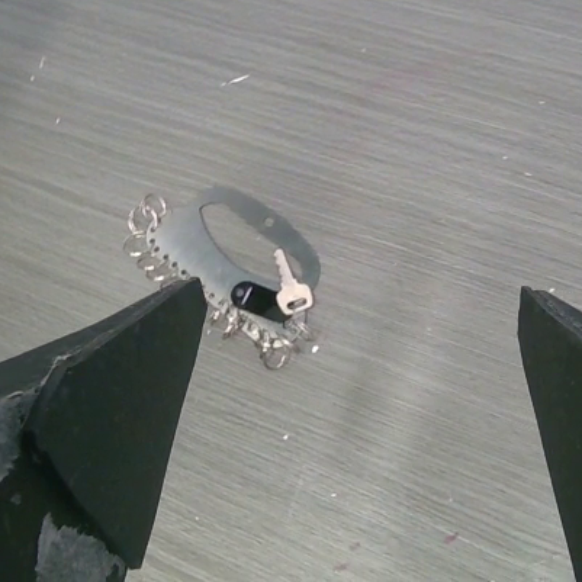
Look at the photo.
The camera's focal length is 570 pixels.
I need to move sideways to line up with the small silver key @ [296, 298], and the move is 50mm to the left.
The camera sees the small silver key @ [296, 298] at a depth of 414mm.
